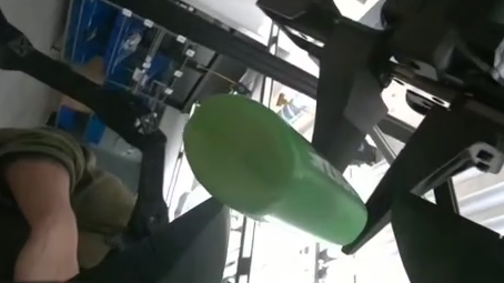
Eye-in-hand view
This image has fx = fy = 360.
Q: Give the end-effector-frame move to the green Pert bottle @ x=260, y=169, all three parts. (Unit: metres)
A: Left by 0.015m, up by 0.020m, back by 0.019m.
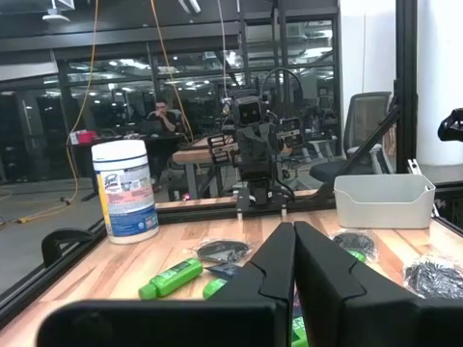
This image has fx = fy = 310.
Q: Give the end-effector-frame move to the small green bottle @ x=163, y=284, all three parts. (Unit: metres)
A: Left by 0.163m, down by 0.249m, forward by 0.278m.
